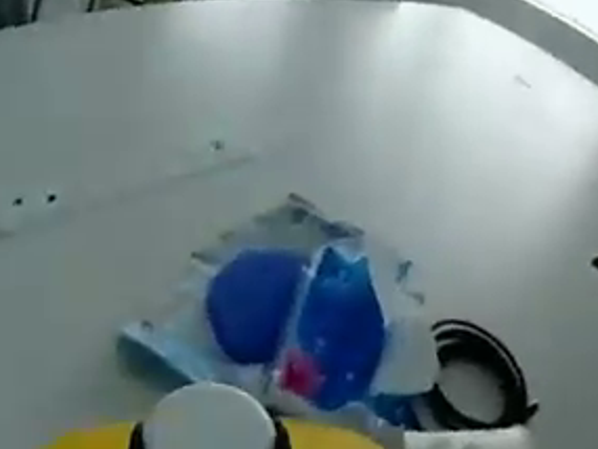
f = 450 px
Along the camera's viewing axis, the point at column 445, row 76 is 27.9 inches out.
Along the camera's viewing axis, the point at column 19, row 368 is 10.2 inches out.
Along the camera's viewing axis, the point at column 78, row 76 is 21.6 inches out.
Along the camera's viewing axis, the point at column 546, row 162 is 22.5 inches out.
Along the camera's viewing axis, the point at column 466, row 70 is 29.6 inches out.
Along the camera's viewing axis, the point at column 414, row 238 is 16.3 inches out.
